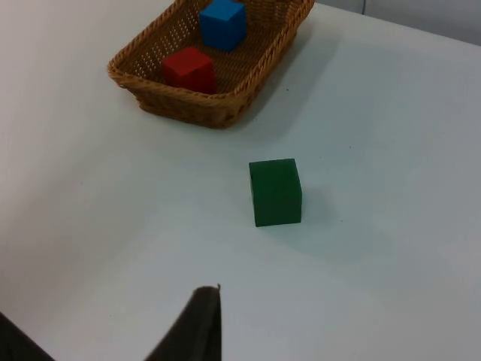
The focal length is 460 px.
Give your best guess for how wide the green cube is. Answer: Best guess: 1.9 inches.
